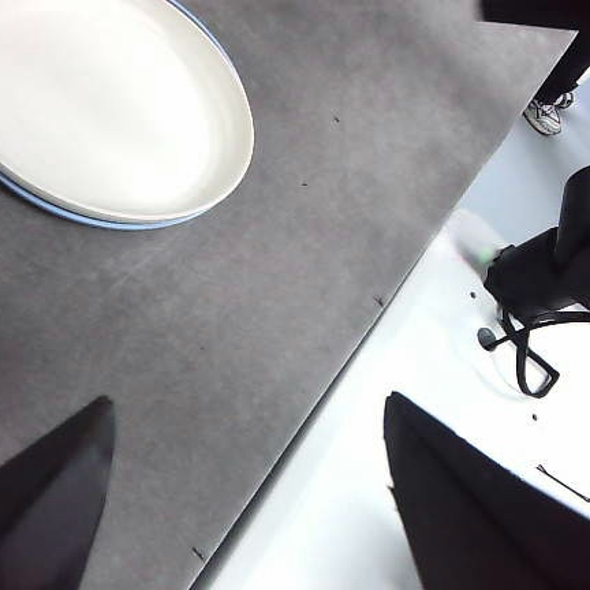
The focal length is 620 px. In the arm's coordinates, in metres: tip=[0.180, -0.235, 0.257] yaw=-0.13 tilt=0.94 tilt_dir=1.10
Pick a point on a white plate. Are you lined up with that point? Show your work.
White plate: pixel (89, 88)
Where the gripper would land if lowered straight down: (64, 533)
Error right in the picture ≈ -0.025 m (as if seen from straight overhead; perspective puts the point's pixel right of the landing spot)
Error up in the picture ≈ 0.273 m
Picture right, in the arm's axes = (cos(yaw), sin(yaw)) = (cos(-0.13), sin(-0.13)) = (0.992, -0.130)
Picture up, in the arm's axes = (-sin(yaw), cos(yaw)) = (0.130, 0.992)
Move = error right × picture right + error up × picture up = -0.025 × (0.992, -0.130) + 0.273 × (0.130, 0.992) = (0.011, 0.274) m
Goal = tip + move = (0.180, -0.235) + (0.011, 0.274) = (0.191, 0.039) m
Distance to move = √(0.011² + 0.274²) = 0.274 m
Lined up (within 0.02 m)? 0.274 ≥ 0.02, so no
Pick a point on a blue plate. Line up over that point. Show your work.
Blue plate: pixel (30, 194)
Where the gripper would land if lowered straight down: (64, 533)
Error right in the picture ≈ -0.048 m
Error up in the picture ≈ 0.178 m
Picture right, in the arm's axes = (cos(yaw), sin(yaw)) = (cos(-0.13), sin(-0.13)) = (0.992, -0.130)
Picture up, in the arm's axes = (-sin(yaw), cos(yaw)) = (0.130, 0.992)
Move = error right × picture right + error up × picture up = -0.048 × (0.992, -0.130) + 0.178 × (0.130, 0.992) = (-0.024, 0.183) m
Goal = tip + move = (0.180, -0.235) + (-0.024, 0.183) = (0.156, -0.052) m
Distance to move = √((-0.024)² + 0.183²) = 0.185 m
Lined up before the move (within 0.02 m)? 0.185 ≥ 0.02, so no
